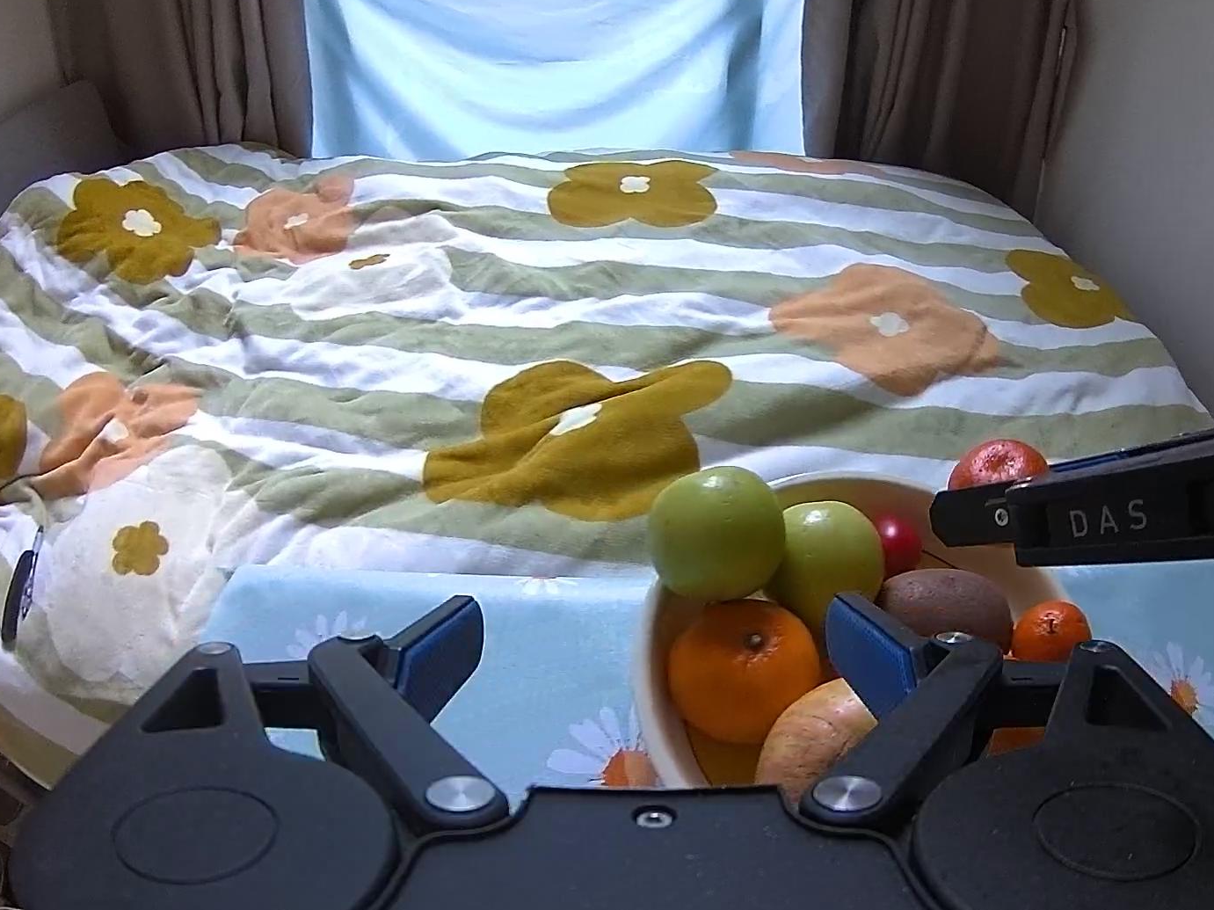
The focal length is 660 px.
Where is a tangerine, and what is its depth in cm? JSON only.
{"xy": [745, 662], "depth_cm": 22.7}
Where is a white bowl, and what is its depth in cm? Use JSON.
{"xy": [720, 757], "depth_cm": 23.8}
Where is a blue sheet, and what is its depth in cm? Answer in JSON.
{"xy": [555, 15], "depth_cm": 117.8}
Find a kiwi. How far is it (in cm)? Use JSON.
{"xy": [935, 602], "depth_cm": 25.4}
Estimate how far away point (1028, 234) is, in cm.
102.9
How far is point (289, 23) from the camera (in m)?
1.033
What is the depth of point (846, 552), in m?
0.259
